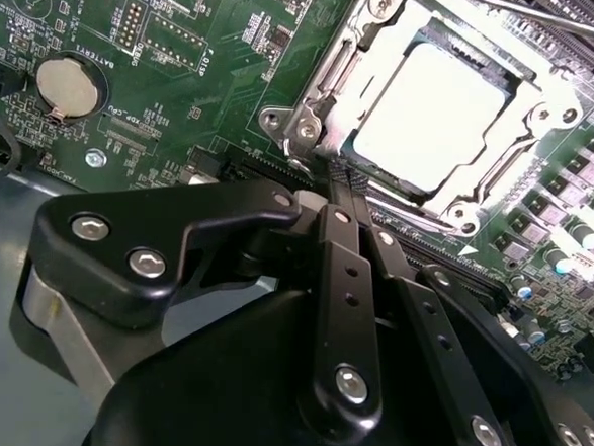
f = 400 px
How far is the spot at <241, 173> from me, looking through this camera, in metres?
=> Maybe 0.15 metres.
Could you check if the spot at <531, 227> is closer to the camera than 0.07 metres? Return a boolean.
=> false
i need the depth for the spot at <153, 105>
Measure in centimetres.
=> The spot at <153, 105> sits about 14 centimetres away.
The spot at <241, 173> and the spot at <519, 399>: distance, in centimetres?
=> Just about 11 centimetres.
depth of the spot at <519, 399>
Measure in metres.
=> Its depth is about 0.08 metres.
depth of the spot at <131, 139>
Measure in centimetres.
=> Estimated at 15 centimetres.
